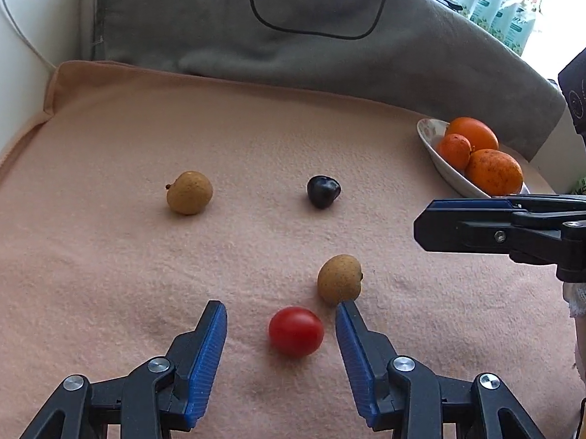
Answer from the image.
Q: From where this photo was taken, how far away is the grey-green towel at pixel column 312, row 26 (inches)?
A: ~11.1 in
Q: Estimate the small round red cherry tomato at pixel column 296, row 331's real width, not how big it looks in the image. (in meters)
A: ~0.026 m
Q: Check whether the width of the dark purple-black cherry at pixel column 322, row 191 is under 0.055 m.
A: yes
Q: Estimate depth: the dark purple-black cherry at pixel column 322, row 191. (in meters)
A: ~0.213 m
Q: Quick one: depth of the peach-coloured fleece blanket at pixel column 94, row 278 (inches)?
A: ~5.4 in
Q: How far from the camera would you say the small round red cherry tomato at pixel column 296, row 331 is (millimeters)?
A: ~128 mm
